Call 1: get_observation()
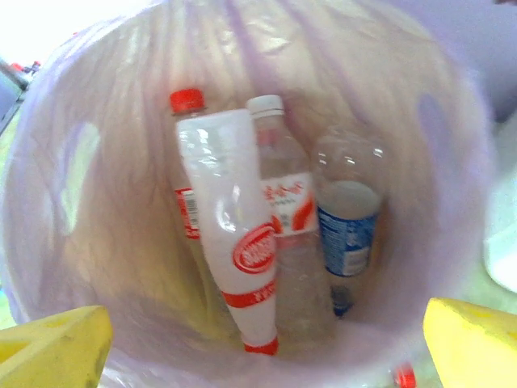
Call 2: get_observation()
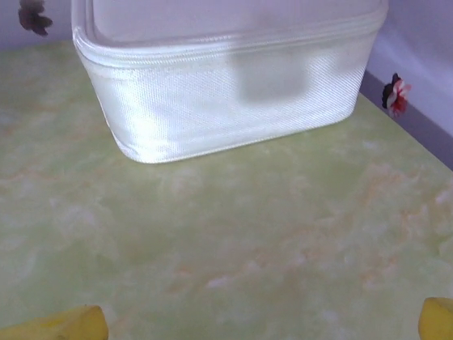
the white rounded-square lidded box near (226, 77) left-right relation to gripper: Left
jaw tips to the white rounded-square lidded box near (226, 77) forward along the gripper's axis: 6.1in
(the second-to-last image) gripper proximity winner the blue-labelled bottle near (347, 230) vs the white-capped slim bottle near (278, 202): The white-capped slim bottle
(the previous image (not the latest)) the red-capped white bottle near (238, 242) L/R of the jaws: Left
